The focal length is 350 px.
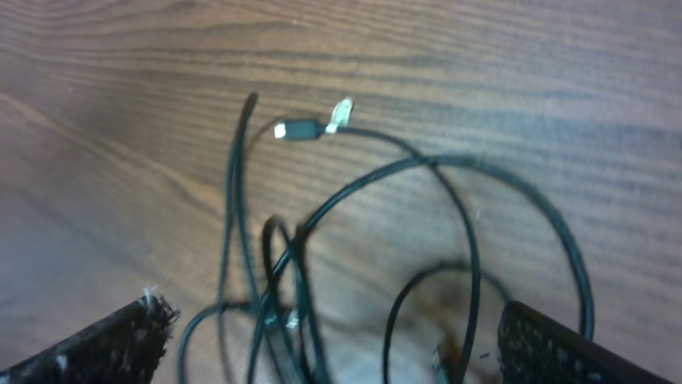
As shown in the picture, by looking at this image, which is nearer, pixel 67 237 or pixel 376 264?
pixel 376 264

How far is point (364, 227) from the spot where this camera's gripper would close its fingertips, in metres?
0.10

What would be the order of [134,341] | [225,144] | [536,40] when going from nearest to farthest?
[134,341] → [536,40] → [225,144]

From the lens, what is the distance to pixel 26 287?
29.5 centimetres

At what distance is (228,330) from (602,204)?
22.2 centimetres

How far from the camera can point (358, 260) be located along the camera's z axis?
0.650 ft

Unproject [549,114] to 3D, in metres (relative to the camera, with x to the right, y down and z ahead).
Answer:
(0.104, -0.037, 0.169)

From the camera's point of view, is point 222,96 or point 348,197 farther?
point 222,96

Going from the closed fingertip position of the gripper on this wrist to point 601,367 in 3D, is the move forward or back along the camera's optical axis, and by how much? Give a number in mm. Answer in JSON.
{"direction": "back", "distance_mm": 34}

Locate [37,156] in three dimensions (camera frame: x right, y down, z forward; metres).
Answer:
(-0.262, -0.030, 0.299)

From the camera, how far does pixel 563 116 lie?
16.7 centimetres

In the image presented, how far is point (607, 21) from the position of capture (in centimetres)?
16.3

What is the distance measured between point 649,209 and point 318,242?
0.16 m

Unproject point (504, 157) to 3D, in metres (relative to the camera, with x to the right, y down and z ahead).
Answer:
(0.085, -0.017, 0.175)

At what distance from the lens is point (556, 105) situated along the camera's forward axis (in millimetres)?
168

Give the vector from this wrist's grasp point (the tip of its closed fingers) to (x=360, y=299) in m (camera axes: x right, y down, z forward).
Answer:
(0.013, 0.027, 0.102)

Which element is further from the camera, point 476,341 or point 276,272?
point 276,272

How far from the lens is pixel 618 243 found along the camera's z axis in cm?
15.7

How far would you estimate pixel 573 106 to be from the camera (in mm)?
166

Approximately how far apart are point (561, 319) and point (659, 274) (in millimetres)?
45

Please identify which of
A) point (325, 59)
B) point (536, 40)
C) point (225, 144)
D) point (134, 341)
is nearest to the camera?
point (134, 341)

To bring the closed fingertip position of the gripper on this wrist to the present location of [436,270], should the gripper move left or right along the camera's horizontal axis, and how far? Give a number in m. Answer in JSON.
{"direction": "right", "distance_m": 0.052}

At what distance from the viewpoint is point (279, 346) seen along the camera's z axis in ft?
0.70

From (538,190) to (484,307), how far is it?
0.07m

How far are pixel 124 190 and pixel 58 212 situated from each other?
77mm

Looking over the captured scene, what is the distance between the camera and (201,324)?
9.13 inches
